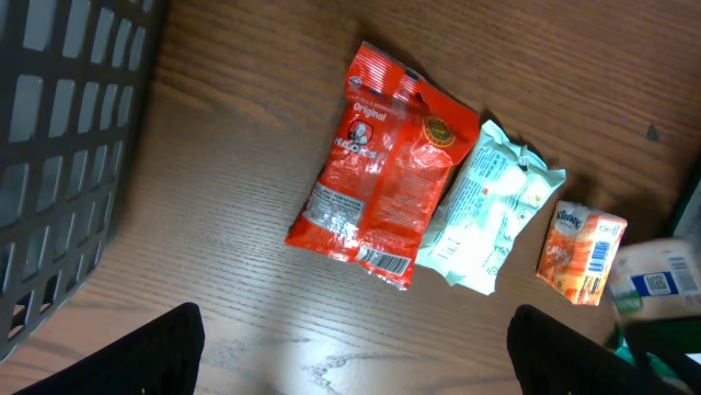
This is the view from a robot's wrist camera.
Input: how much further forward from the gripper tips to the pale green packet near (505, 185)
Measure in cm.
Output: 18.8
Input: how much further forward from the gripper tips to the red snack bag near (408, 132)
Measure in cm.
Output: 18.4
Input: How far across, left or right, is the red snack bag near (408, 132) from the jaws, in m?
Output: right: 0.041
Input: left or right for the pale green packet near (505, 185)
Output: right
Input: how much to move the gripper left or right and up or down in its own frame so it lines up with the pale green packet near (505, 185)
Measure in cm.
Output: right: 12.2 / down: 4.4
